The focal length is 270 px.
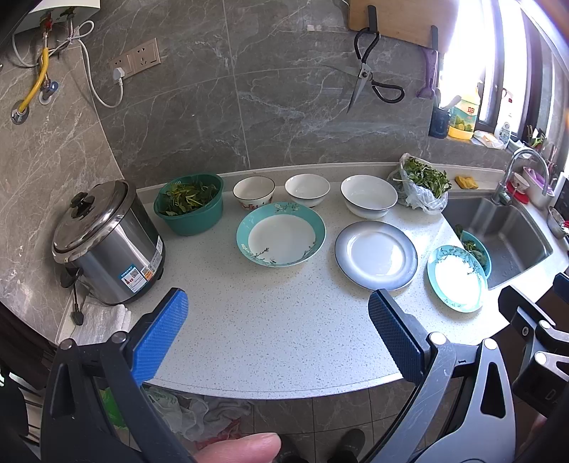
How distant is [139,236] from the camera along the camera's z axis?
0.588m

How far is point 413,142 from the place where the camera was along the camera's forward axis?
0.882 m

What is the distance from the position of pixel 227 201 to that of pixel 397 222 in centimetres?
57.7

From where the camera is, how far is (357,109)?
783 millimetres

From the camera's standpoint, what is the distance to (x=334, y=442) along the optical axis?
3.750 feet

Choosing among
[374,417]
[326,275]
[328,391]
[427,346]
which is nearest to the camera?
[427,346]

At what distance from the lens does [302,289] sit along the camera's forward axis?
0.649 m

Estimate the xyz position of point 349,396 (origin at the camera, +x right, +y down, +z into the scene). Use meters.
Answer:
(0.337, 1.014, 1.357)

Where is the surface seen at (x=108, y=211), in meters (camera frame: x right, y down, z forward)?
(-0.468, -0.058, 0.522)

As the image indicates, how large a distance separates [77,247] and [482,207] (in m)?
1.568

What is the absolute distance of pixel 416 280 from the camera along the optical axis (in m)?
0.652

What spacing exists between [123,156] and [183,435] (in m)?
1.587

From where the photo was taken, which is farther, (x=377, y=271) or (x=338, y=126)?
(x=338, y=126)

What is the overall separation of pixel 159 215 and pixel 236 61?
0.537 meters

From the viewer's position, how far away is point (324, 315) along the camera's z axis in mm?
597

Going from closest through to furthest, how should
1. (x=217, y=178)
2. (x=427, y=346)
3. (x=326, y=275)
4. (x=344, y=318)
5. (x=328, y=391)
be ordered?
(x=427, y=346) < (x=328, y=391) < (x=344, y=318) < (x=326, y=275) < (x=217, y=178)

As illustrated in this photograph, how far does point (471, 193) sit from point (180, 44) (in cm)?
128.7

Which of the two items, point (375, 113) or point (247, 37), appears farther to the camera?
point (375, 113)

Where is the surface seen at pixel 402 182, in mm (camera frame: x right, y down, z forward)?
(381, -185, 852)

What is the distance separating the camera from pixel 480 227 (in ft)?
3.494

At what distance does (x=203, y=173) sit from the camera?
2.843 feet

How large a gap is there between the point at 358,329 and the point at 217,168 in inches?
27.12

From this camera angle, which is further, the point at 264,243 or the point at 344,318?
the point at 264,243
